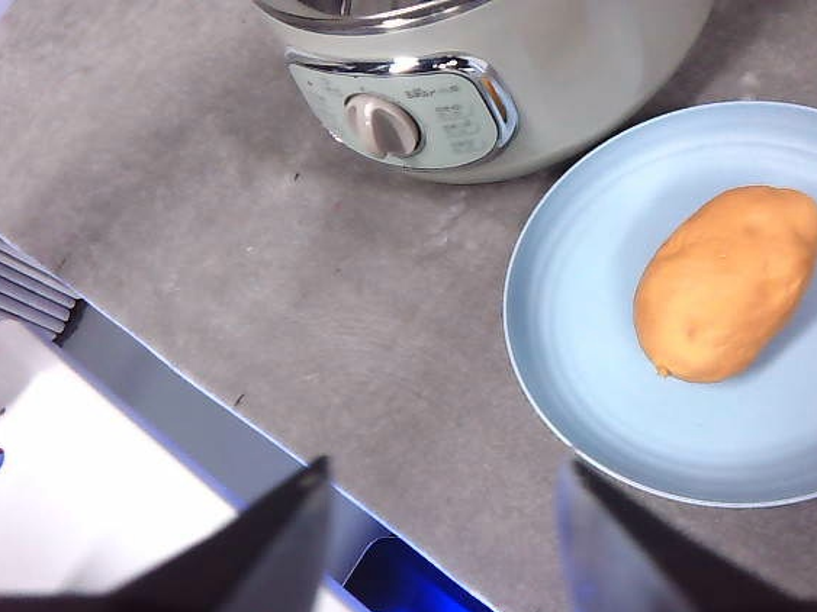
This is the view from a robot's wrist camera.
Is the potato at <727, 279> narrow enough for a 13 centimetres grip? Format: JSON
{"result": true}

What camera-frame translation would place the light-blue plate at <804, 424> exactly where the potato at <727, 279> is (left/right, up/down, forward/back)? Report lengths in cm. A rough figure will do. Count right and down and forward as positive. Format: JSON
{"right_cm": -4, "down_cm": -6, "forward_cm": -2}

